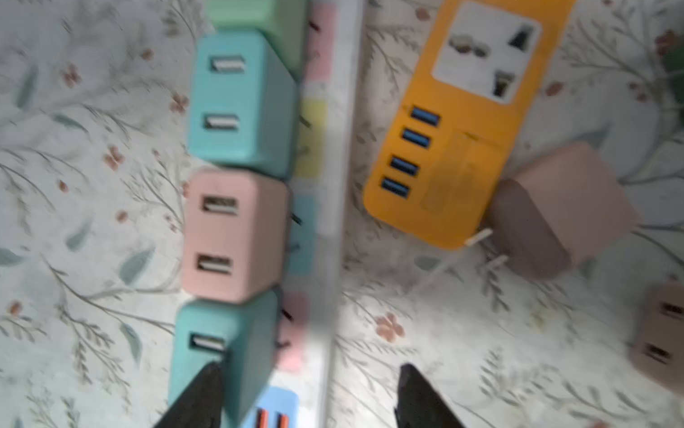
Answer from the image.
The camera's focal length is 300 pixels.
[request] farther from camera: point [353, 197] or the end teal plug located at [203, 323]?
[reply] point [353, 197]
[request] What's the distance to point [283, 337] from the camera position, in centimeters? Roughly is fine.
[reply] 14
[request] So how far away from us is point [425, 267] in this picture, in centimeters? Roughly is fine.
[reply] 17
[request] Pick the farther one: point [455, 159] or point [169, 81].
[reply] point [169, 81]
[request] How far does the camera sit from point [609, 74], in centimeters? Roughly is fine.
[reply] 16
